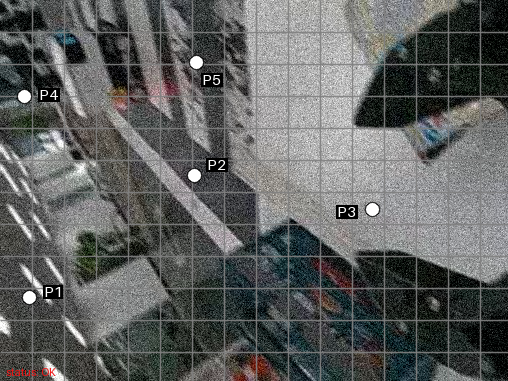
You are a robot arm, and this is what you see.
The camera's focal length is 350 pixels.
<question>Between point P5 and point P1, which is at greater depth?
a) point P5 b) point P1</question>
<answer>b</answer>
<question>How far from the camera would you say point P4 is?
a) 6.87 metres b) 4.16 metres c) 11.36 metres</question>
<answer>c</answer>
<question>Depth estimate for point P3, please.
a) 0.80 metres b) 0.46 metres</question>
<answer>b</answer>
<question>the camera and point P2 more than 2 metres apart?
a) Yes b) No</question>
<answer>a</answer>
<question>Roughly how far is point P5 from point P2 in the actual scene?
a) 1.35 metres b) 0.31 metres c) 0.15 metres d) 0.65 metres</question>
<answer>a</answer>
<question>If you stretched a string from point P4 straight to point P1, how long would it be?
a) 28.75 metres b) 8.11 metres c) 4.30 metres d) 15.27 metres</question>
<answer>b</answer>
